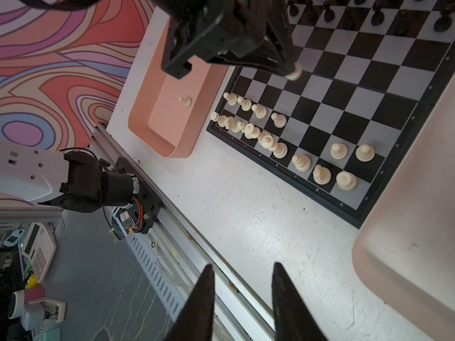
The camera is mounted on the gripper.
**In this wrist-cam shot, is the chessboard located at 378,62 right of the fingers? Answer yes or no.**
Yes

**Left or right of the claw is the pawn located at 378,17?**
My answer: right.

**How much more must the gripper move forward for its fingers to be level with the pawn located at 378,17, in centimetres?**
19.4 centimetres from the fingertips.

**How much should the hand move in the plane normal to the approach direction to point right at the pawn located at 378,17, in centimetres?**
It's 14.9 centimetres to the right and 11.4 centimetres up in the gripper's frame.

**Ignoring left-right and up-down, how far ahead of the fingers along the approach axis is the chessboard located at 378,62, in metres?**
Something like 0.171 metres.

